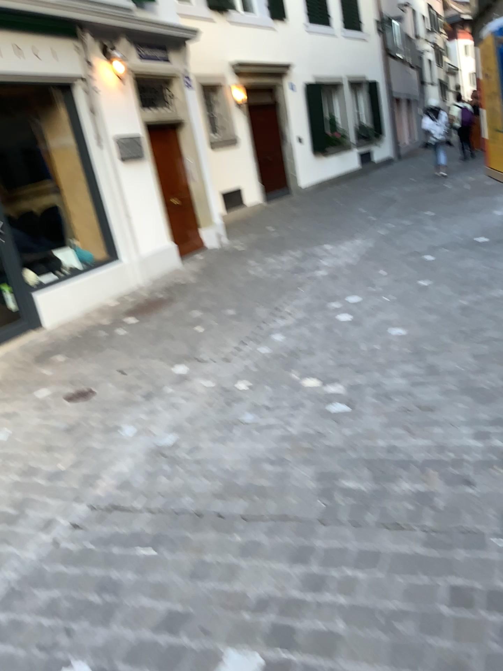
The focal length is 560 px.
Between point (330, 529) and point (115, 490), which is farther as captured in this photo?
point (115, 490)

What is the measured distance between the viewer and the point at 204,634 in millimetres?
1635

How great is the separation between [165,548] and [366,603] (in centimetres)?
81

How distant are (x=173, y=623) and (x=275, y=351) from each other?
7.83ft

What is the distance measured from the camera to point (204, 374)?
3805 millimetres

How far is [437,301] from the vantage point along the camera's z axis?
411 cm

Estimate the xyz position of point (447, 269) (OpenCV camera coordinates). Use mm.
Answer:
(1687, -496, 4781)

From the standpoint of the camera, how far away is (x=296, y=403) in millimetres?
3031

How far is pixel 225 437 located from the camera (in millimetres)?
2842

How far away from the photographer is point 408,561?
1.72m

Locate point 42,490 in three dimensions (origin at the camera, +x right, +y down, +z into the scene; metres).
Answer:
(-1.02, 0.79, 2.74)

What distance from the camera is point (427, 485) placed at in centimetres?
206

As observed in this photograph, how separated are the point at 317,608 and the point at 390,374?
1.67 m

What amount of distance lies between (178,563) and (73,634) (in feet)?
1.29

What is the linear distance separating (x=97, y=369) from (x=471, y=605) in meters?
3.40

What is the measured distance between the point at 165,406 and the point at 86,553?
131cm

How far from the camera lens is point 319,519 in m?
2.03

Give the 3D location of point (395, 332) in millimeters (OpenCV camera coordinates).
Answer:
(962, 31, 3707)

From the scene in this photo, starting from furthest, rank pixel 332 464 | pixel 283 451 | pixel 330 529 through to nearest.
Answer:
1. pixel 283 451
2. pixel 332 464
3. pixel 330 529

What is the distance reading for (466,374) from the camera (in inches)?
113

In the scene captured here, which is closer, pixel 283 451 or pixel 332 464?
pixel 332 464

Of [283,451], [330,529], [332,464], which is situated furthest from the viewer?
[283,451]
